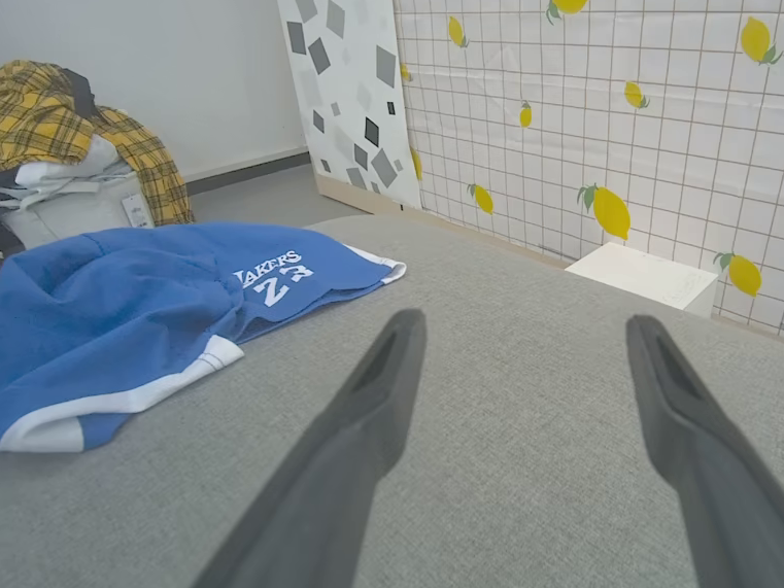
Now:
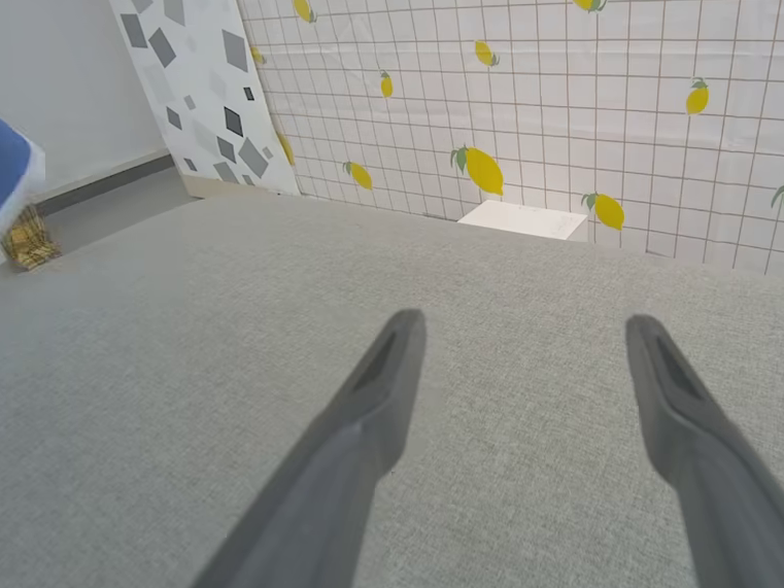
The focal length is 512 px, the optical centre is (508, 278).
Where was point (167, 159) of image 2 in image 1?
[306, 156]
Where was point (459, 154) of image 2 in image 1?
[588, 193]
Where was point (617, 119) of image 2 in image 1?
[772, 180]
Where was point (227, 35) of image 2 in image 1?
[380, 51]
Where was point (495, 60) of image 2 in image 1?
[644, 102]
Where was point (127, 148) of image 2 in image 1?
[271, 142]
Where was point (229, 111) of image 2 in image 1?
[369, 122]
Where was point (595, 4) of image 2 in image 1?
[769, 57]
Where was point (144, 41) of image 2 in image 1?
[304, 48]
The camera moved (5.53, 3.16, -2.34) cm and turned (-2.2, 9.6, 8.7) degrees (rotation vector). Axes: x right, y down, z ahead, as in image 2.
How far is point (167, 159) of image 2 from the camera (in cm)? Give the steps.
Same point in image 1: (306, 156)
Lens distortion: small
With the camera's turn undone = (306, 156) rotated by (2.2, -9.6, -8.7) degrees = (176, 165)
Disparity in x = 176 − 167 = 9 px, too small to triangulate
Depth by eye ≈ 185.1 cm
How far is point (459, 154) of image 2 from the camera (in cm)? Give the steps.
Same point in image 1: (588, 193)
Lens distortion: small
With the camera's turn undone = (588, 193) rotated by (2.2, -9.6, -8.7) degrees = (487, 169)
Disparity in x = 487 − 459 = 28 px
Pixels from centre = 487 − 508 = -21 px
Depth = (focal length × move right − pixels from centre × move ahead) ÷ disparity = (512 × 5.53 − (-21) × (-2.34)) ÷ 28 = (2831.36 − 49.14) ÷ 28 = 2782.22 ÷ 28 = 99.4 cm
